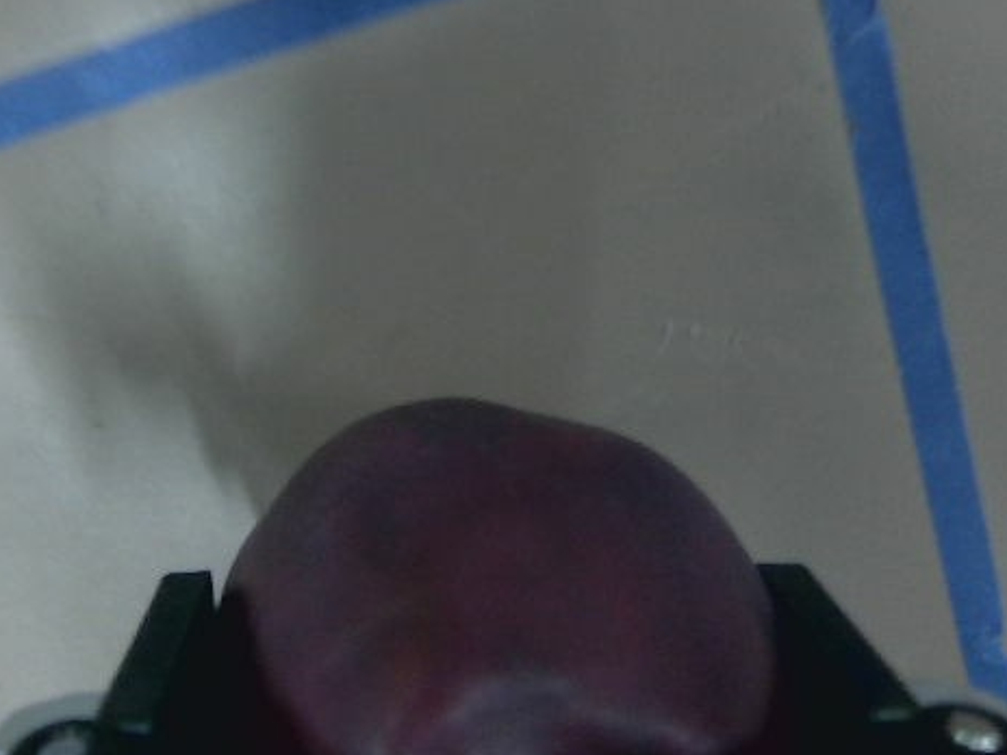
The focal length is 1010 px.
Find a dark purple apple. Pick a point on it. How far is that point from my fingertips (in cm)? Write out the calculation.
Where the fingertips would meet: pixel (479, 601), depth ~ 16.0 cm
Dark purple apple: pixel (478, 578), depth ~ 12.5 cm
Forward = object depth - fingertip depth = 12.5 - 16.0 = -3.5 cm
Right of the fingertips ~ -0.3 cm
Down from the fingertips ~ -1.5 cm
Distance = sqrt(forward**2 + right**2 + down**2) = sqrt((-3.5)**2 + (-0.3)**2 + (-1.5)**2) = 3.8 cm
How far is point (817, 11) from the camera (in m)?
0.168
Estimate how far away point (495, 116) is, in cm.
16.9
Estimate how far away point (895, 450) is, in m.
0.187
